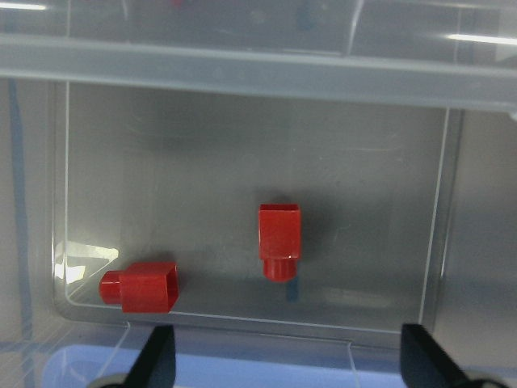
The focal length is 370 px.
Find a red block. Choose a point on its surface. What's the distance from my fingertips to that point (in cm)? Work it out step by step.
Where the fingertips would meet: pixel (289, 329), depth ≈ 16.0 cm
Red block: pixel (279, 220), depth ≈ 27.1 cm
Forward = object depth - fingertip depth = 27.1 - 16.0 = 11.1 cm
Right of the fingertips ≈ 0.1 cm
Down from the fingertips ≈ -3.9 cm
Distance = √(forward² + right² + down²) = √(11.1² + 0.1² + (-3.9)²) = 11.8 cm
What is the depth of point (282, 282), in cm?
31.3
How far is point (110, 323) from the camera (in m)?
0.320
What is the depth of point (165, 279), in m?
0.281
